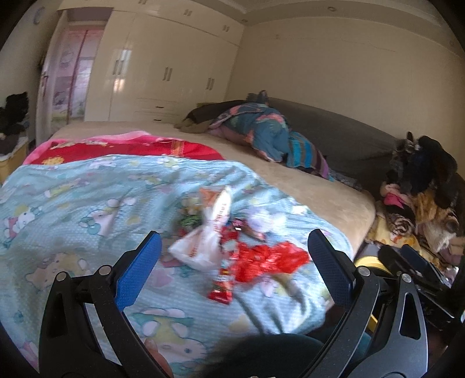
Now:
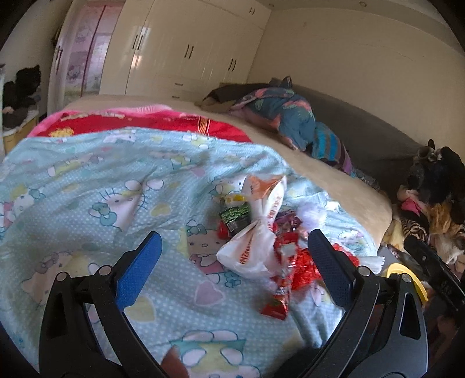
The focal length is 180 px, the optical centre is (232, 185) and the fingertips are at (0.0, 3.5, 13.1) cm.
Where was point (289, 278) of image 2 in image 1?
[231, 269]
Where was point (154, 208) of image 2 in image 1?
[128, 219]
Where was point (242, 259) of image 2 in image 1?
[192, 253]
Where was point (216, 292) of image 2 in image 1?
[167, 277]
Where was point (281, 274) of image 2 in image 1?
[221, 265]
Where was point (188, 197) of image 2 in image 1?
[156, 210]
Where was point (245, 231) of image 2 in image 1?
[194, 232]
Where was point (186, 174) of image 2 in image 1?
[155, 192]
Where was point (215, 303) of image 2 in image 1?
[166, 285]
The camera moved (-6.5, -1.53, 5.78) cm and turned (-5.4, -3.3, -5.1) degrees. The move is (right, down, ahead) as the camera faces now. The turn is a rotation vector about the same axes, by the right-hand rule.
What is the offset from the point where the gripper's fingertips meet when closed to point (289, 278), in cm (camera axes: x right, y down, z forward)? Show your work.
Same point in image 1: (231, 269)
Lens distortion: too large to triangulate
Depth by eye ≈ 18.2 cm
Right of the camera ≈ 6.6 cm
Down from the camera ≈ 11.0 cm
Offset = (right, down, depth) - fingertips = (6.6, 11.0, 18.2) - (0.0, 3.5, 13.1) = (6.6, 7.5, 5.1) cm
Is that point where the fingertips would close? no
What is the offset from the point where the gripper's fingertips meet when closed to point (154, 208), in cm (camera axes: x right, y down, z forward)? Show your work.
Same point in image 1: (128, 219)
Lens distortion: too large to triangulate
Depth by eye ≈ 23.9 cm
Right of the camera ≈ -11.2 cm
Down from the camera ≈ 3.4 cm
Offset = (right, down, depth) - fingertips = (-11.2, 3.4, 23.9) - (0.0, 3.5, 13.1) = (-11.2, -0.1, 10.8) cm
Is that point where the fingertips would close? no
